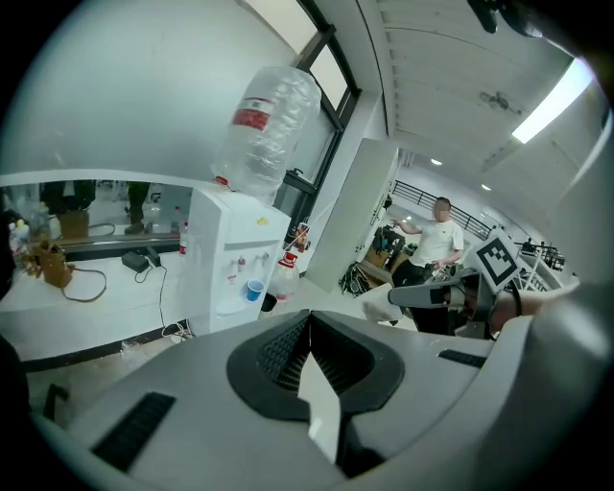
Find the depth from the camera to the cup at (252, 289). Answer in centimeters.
59.6 centimeters

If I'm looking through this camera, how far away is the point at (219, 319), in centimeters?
49.5 centimeters

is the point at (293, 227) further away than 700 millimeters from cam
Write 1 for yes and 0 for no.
1

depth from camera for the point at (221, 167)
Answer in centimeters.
40.9 centimeters

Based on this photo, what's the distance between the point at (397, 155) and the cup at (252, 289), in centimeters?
197.1 centimeters

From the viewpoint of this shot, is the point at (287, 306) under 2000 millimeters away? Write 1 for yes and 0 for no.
1

